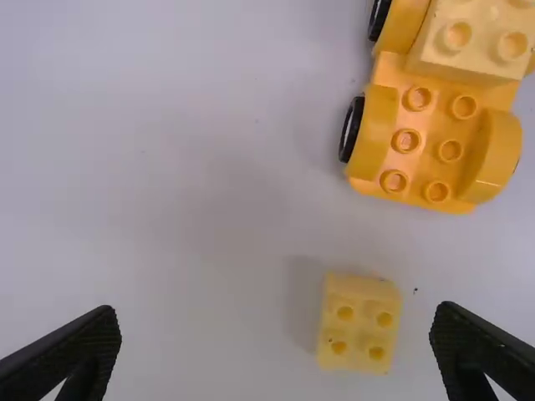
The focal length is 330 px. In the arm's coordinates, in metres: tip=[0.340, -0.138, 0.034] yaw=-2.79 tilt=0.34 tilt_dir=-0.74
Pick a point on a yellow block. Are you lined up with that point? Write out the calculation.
Yellow block: pixel (360, 324)
Going straight down, the gripper lands at: (297, 254)
Gap right in the picture ≈ 0.029 m
Gap up in the picture ≈ -0.023 m
Picture right, in the arm's axes = (cos(yaw), sin(yaw)) = (cos(-2.79), sin(-2.79)) = (-0.939, -0.344)
Picture up, in the arm's axes = (-sin(yaw), cos(yaw)) = (0.344, -0.939)
Move = gap right · picture right + gap up · picture up = 0.029 · (-0.939, -0.344) + (-0.023) · (0.344, -0.939) = (-0.035, 0.012) m
New position = tip + move = (0.340, -0.138) + (-0.035, 0.012) = (0.305, -0.126) m
Length of the move = √((-0.035)² + 0.012²) = 0.037 m
Lined up (within 0.02 m)? 0.037 ≥ 0.02, so no
